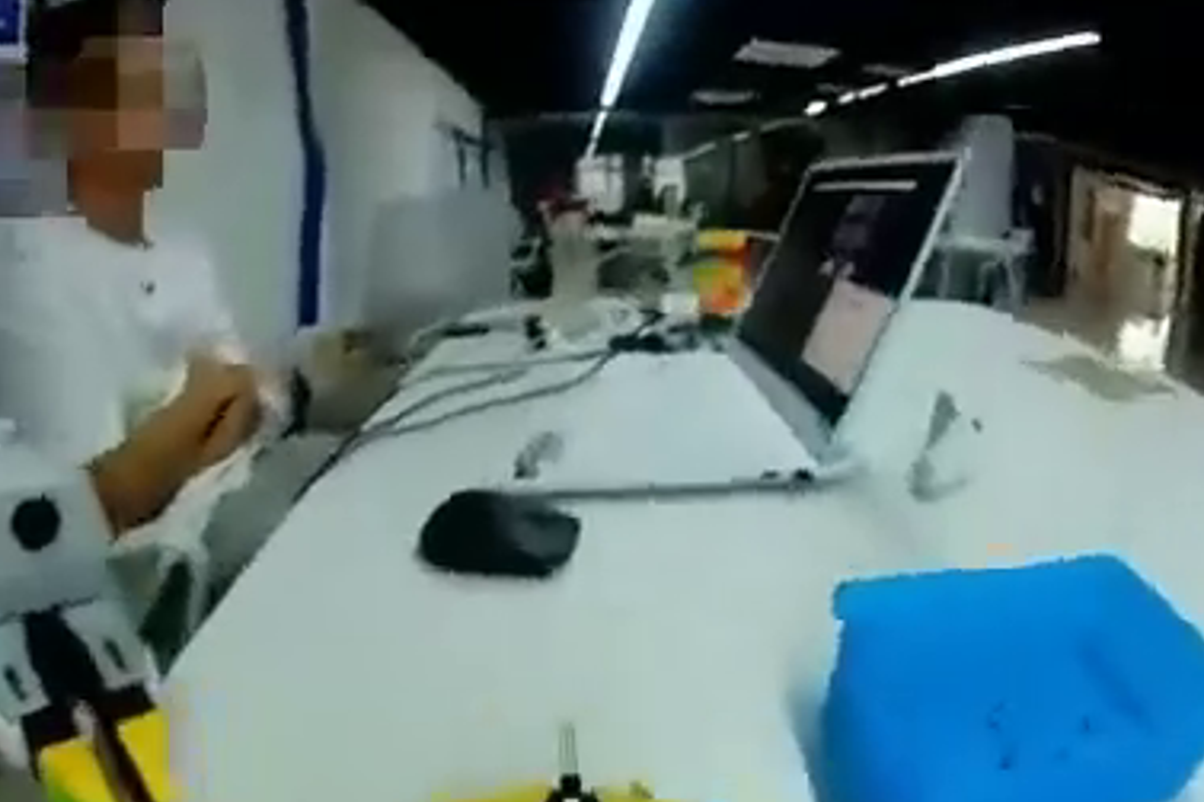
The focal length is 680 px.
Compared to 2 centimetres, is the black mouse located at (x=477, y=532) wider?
yes
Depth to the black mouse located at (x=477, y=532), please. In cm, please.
39.0 centimetres
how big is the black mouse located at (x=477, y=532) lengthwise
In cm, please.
9.1 centimetres
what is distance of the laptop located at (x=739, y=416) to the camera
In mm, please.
580 millimetres
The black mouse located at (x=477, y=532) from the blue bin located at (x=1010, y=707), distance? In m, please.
0.300 metres
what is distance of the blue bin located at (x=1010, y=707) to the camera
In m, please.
0.243 metres
